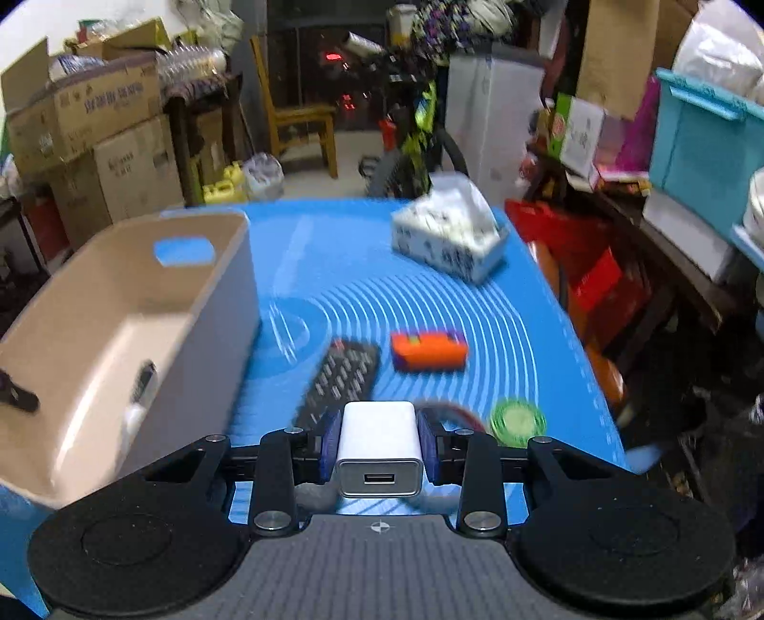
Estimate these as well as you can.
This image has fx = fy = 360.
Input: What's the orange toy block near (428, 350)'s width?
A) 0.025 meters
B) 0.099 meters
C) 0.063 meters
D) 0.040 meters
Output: D
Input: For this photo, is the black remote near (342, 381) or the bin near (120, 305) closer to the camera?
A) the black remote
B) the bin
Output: A
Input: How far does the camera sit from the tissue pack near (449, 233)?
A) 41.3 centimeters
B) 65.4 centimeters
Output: A
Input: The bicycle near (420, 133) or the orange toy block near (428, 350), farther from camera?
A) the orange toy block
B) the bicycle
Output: B
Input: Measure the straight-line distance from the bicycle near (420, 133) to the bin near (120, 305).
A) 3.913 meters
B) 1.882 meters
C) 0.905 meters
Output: C
